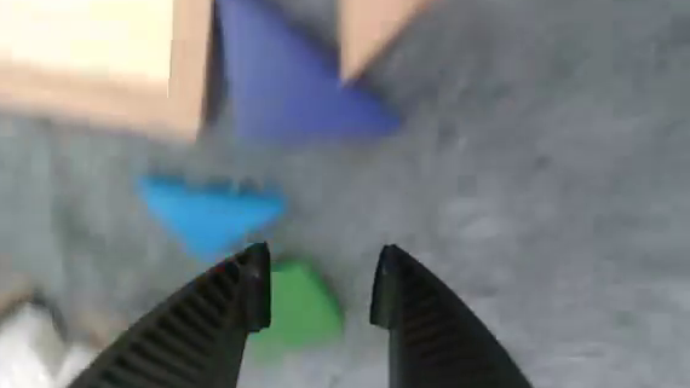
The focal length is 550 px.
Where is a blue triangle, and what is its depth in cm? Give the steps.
Location: (291, 97)
Endpoints: (236, 128), (313, 43)
Size in the image = sqrt((313 - 236)^2 + (128 - 43)^2) = 115 px
Actual size: about 3.4 cm
Distance from the camera = focal length * actual size / size in the image = 550 * 3.4 / 115 = 16.3 cm
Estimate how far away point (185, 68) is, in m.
0.156
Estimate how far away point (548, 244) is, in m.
0.181
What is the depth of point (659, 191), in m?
0.169
